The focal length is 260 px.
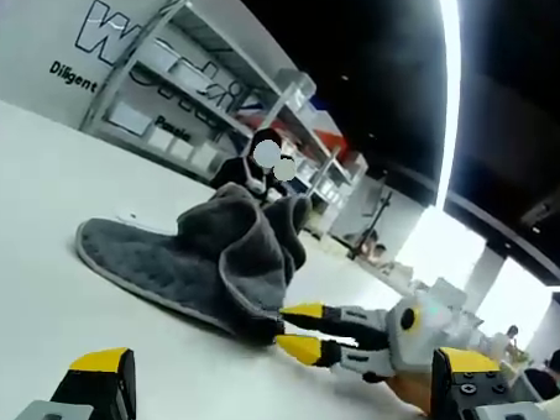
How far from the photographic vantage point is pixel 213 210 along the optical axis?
26.2cm

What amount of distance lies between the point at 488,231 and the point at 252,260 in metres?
6.673

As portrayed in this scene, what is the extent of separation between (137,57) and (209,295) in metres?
1.898

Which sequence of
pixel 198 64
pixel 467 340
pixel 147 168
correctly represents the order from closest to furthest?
pixel 467 340 → pixel 147 168 → pixel 198 64

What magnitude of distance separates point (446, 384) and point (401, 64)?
3.150 meters

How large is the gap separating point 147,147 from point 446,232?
6164 millimetres

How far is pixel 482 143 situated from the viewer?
268.5 cm

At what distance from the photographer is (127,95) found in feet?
6.455

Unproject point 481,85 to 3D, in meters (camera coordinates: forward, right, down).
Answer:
(1.876, 2.044, -1.359)

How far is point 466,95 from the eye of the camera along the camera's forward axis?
2180 millimetres

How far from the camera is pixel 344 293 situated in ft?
2.301

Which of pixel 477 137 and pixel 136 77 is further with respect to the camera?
pixel 477 137

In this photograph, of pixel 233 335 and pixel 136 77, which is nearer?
pixel 233 335

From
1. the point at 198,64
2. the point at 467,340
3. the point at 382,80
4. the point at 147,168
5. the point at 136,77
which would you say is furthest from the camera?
the point at 382,80

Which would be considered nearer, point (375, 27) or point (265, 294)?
point (265, 294)

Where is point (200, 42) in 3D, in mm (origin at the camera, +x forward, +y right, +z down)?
(2139, -774, -1687)

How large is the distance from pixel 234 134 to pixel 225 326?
10.118ft

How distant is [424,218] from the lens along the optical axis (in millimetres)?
5646

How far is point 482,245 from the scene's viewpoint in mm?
4840

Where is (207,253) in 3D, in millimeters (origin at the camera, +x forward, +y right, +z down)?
(263, -76, 45)

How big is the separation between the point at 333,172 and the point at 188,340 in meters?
4.639

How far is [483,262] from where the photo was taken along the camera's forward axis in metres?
4.735

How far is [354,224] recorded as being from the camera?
572.3 cm
